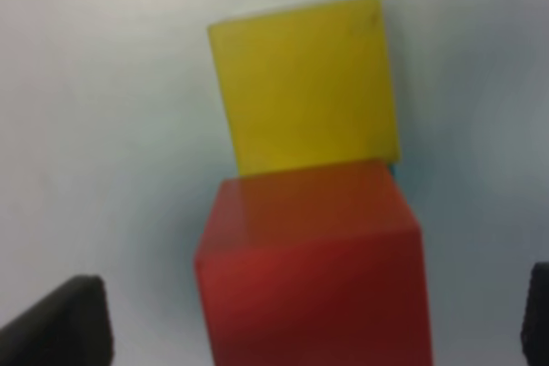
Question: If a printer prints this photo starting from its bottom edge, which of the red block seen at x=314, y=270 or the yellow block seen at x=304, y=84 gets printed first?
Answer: the red block

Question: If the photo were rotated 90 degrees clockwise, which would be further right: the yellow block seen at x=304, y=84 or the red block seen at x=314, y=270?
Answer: the yellow block

